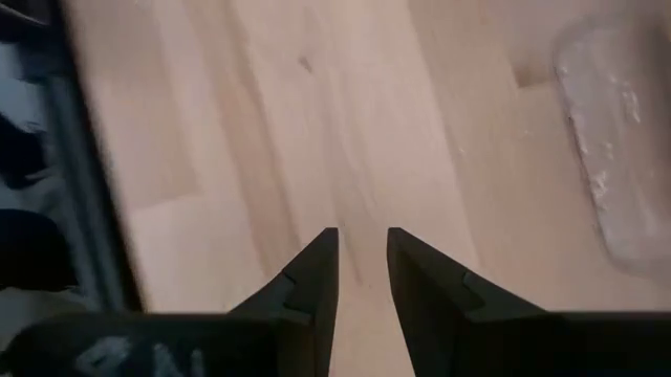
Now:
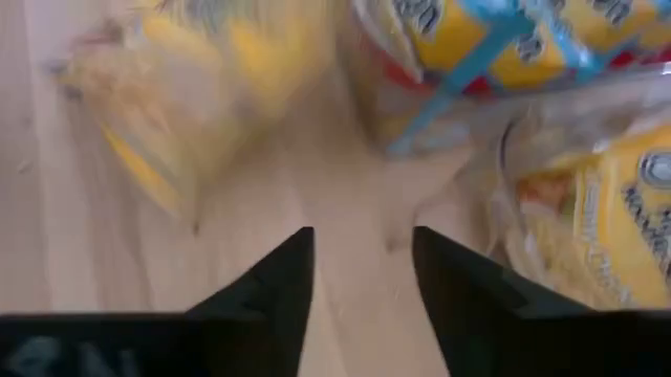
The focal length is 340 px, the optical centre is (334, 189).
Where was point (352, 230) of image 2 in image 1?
[478, 58]
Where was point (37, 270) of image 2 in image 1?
[166, 104]
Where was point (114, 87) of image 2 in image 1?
out of view
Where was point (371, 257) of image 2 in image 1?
[500, 89]
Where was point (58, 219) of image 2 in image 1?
[174, 55]
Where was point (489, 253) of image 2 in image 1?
[658, 85]
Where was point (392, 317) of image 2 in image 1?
[521, 156]
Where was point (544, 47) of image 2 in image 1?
out of view
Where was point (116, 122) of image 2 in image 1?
out of view
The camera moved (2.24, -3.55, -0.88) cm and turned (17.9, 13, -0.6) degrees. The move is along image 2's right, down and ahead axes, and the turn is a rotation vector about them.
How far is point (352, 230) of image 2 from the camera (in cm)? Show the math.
Same point in image 1: (478, 58)
Lens distortion: small
Without the rotation = (478, 58) rotated by (-17.9, -13, 0.6) degrees = (388, 176)
Shift in y = 176 - 230 = -54 px
Pixels from centre = 176 - 189 = -13 px
Depth = (focal length * move down - pixels from centre * move ahead) / shift = (340 * (-3.55) - (-13) * (-0.88)) / (-54) = (-1207 - 11.44) / (-54) = -1218.44 / (-54) = 22.6 cm
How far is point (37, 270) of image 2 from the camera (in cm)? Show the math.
Same point in image 1: (166, 104)
Lens distortion: small
Without the rotation = (166, 104) rotated by (-17.9, -13, 0.6) degrees = (64, 205)
Shift in y = 205 - 270 = -65 px
Pixels from centre = 205 - 189 = 16 px
Depth = (focal length * move down - pixels from centre * move ahead) / shift = (340 * (-3.55) - 16 * (-0.88)) / (-65) = (-1207 - (-14.08)) / (-65) = -1192.92 / (-65) = 18.4 cm
